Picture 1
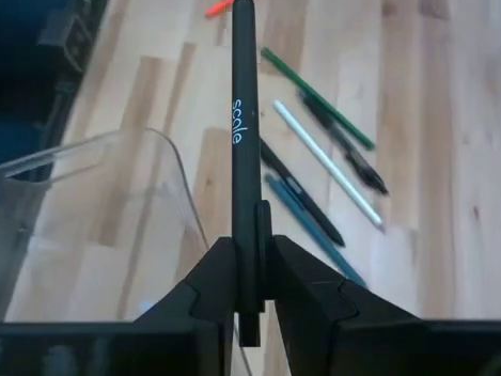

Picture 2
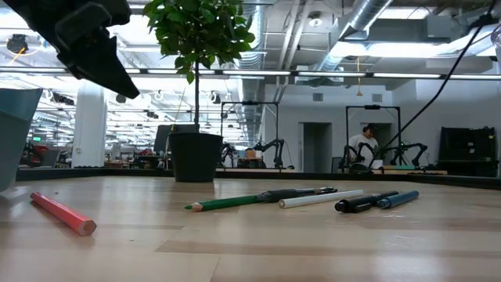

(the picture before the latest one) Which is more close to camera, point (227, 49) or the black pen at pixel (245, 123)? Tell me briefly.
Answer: That would be the black pen at pixel (245, 123).
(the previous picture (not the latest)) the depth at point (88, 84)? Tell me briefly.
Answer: About 36.0cm from the camera.
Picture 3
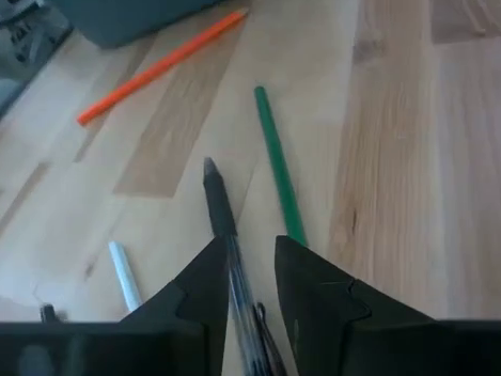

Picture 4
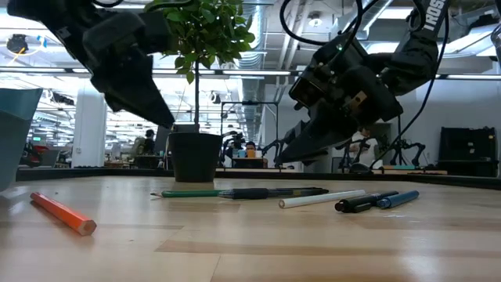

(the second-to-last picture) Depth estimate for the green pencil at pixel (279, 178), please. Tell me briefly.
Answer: Approximately 18.0cm.
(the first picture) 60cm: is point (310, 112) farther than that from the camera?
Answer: No.
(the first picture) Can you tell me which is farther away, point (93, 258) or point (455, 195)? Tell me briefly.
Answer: I think point (455, 195).
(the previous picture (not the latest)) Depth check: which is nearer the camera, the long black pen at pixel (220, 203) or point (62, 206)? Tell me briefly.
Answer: It looks like the long black pen at pixel (220, 203) is nearer.
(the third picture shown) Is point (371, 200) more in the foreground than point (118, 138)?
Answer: Yes.
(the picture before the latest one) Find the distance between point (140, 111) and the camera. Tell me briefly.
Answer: Depth: 25.6cm.
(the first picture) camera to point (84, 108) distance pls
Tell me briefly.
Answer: Point (84, 108) sits about 35.2cm away.
